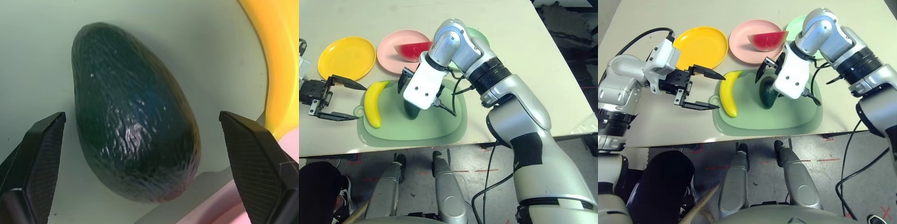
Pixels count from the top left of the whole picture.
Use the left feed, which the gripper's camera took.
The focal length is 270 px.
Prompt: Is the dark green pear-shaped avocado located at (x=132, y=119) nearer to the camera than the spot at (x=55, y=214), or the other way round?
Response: dark green pear-shaped avocado located at (x=132, y=119)

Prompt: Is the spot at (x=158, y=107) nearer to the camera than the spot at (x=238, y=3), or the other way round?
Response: spot at (x=158, y=107)

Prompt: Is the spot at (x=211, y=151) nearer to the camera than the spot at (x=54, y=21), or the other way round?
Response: spot at (x=54, y=21)

